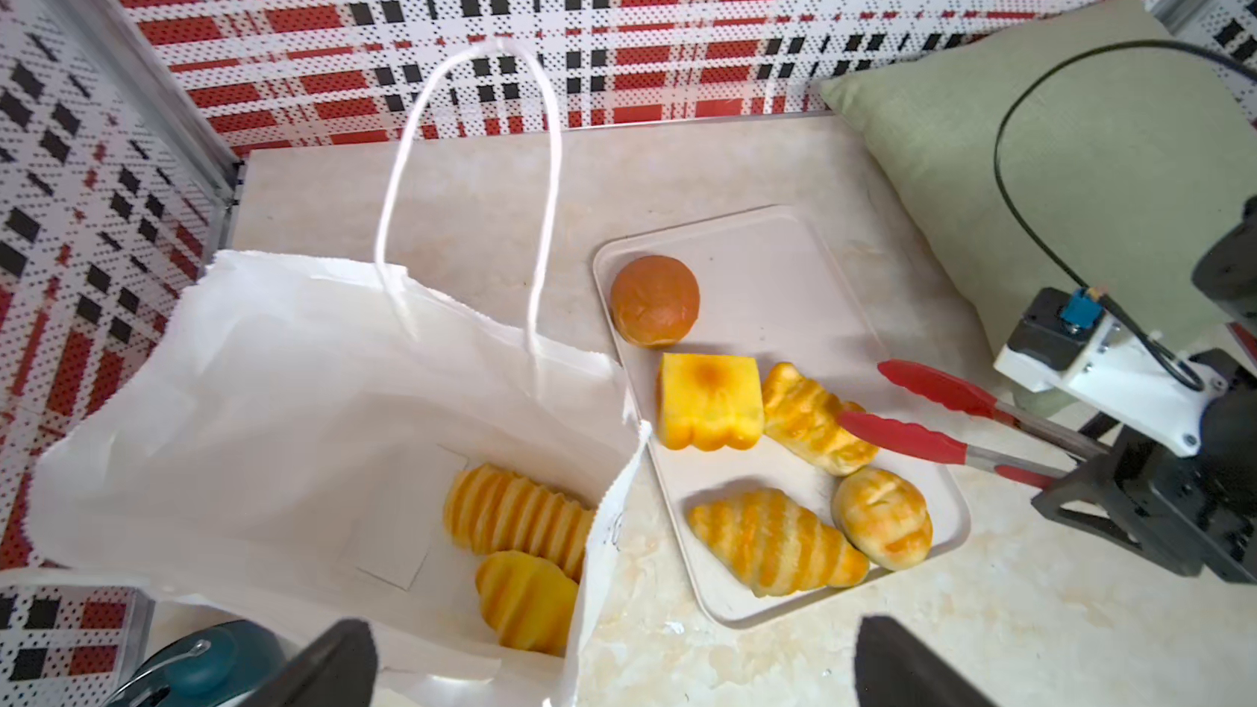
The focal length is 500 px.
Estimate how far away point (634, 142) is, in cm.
64.6
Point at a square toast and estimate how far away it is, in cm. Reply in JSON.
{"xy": [707, 402], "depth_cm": 44.6}
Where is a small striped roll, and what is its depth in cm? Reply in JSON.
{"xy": [885, 519], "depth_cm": 41.3}
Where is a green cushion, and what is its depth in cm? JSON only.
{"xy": [1090, 149], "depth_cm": 48.0}
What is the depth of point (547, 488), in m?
0.43
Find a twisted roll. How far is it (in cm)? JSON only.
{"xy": [814, 418], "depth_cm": 45.5}
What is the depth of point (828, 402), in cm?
46.2
